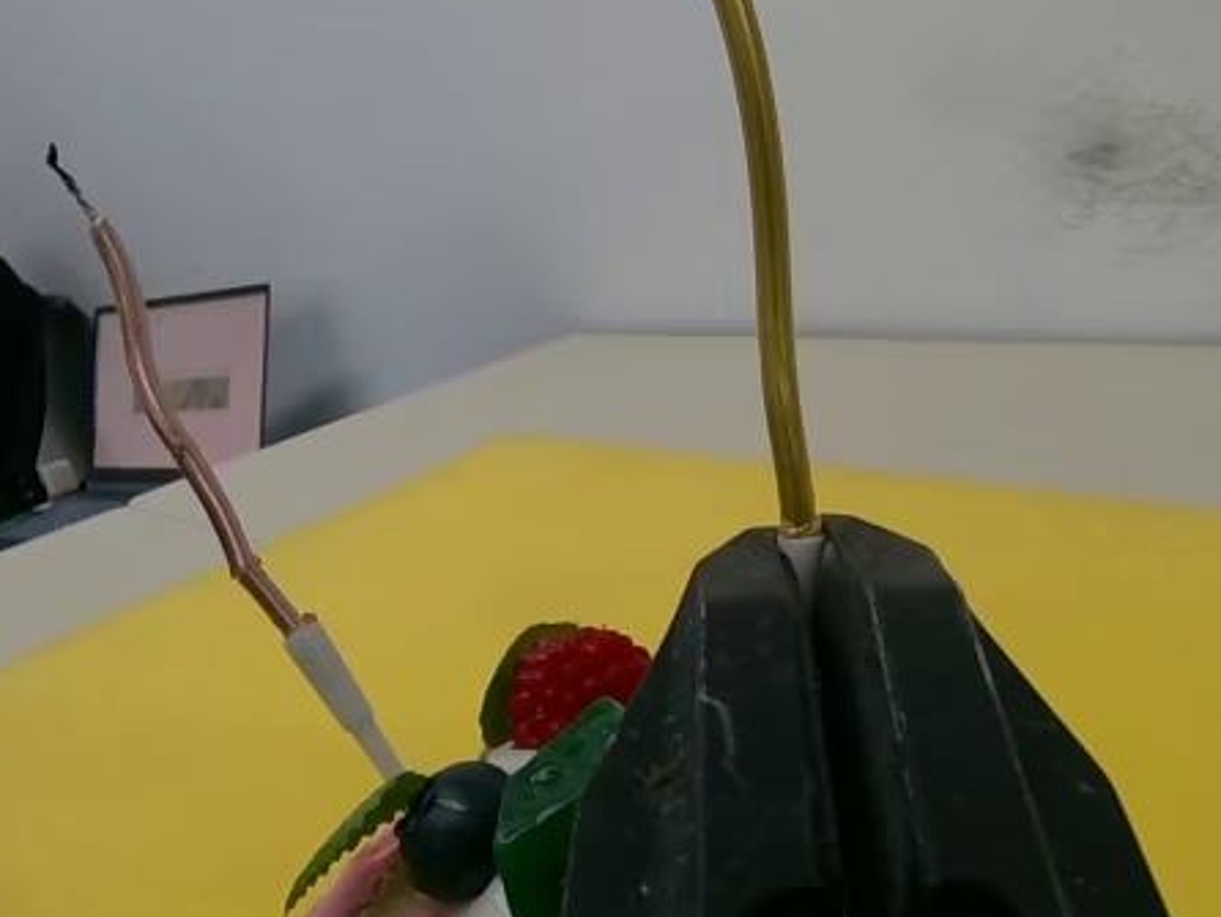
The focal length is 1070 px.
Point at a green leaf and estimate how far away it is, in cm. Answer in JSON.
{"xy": [392, 797], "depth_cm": 12.6}
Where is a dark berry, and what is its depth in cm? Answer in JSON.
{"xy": [447, 830], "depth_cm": 11.6}
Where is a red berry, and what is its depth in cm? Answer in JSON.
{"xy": [587, 666], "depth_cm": 13.3}
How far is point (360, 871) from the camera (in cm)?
12.8
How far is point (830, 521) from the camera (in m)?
0.097
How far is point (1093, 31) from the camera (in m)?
0.594
